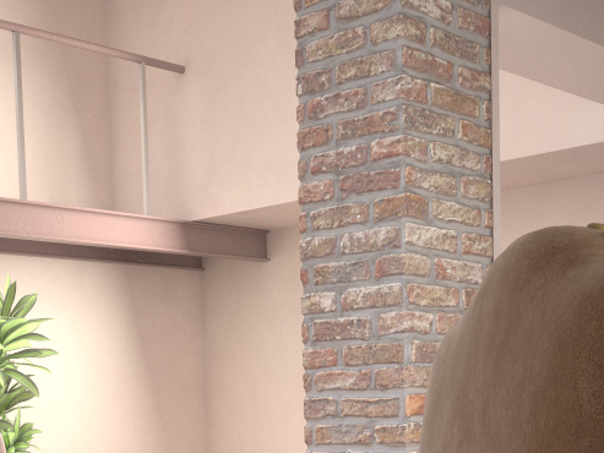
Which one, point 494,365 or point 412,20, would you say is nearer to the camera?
point 494,365

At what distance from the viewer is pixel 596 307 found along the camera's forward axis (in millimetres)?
680

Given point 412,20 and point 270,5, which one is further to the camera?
point 270,5

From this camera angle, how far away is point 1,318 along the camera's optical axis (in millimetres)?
6394

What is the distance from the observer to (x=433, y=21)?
3.26 meters

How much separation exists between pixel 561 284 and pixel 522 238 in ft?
0.46

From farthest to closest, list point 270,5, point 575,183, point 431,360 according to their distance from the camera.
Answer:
point 270,5, point 575,183, point 431,360

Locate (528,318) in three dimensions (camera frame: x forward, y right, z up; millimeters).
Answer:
(776, 158, -63)

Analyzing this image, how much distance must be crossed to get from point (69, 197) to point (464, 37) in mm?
4808

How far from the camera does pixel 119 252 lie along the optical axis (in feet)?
25.6

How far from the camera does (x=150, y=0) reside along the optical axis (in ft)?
25.6

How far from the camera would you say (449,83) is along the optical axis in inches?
129

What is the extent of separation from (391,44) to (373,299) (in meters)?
0.67

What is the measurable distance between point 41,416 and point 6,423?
105 cm

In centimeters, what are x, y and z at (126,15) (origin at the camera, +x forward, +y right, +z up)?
(798, -116, 136)

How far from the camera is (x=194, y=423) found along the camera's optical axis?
806cm

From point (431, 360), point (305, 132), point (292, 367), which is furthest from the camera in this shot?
point (292, 367)

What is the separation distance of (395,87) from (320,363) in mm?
782

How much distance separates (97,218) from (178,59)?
1.29m

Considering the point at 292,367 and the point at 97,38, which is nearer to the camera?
the point at 292,367

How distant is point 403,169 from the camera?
10.2ft

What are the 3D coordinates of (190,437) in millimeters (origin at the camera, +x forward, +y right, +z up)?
(8019, -820, -1519)

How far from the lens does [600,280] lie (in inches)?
27.7
